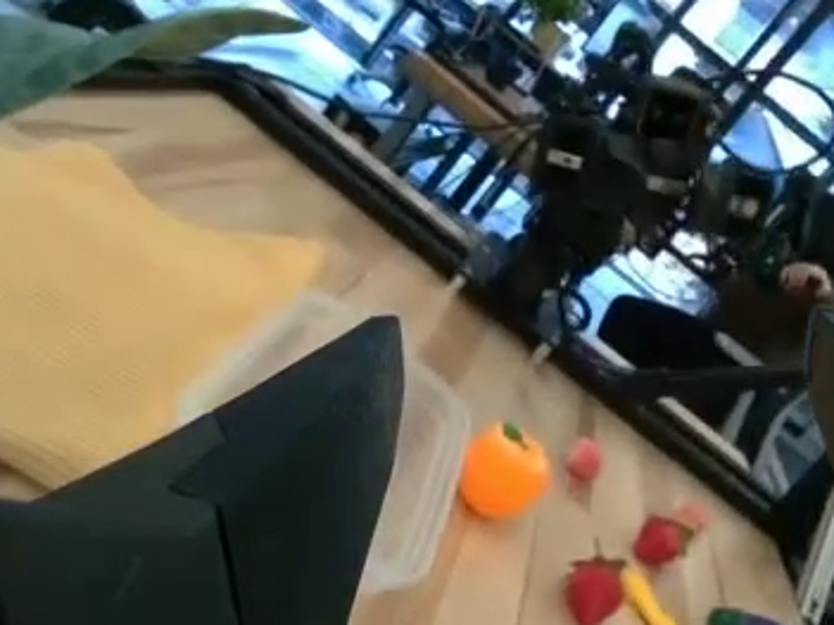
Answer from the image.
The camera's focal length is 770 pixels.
Would moving the gripper 500 millimetres in its pointing direction leave it still before the fruit at 504,476? Answer yes or no. No
How much left-right adjustment before the fingers are lined up with the fruit at 504,476? Use millimetres. 26 millimetres left
End effector frame, image vertical: up or down toward the fruit at 504,476? Down
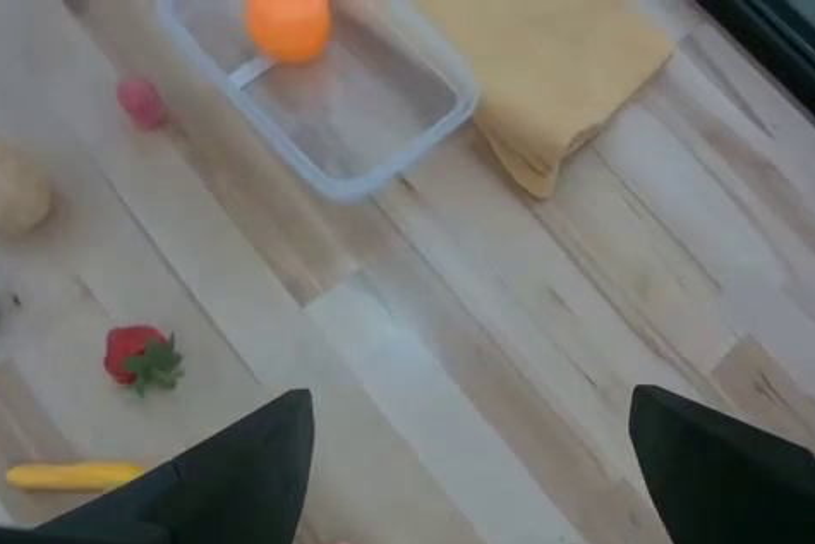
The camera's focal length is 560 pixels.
Would moving the gripper 300 millimetres in its pointing direction leave it still before the leafy red strawberry? Answer yes or no. No
How much left-right adjustment before the fingers are lined up with the orange toy fruit at 290,45? Use millimetres. 92 millimetres left
End effector frame, image vertical: up or down toward the orange toy fruit at 290,45? Up
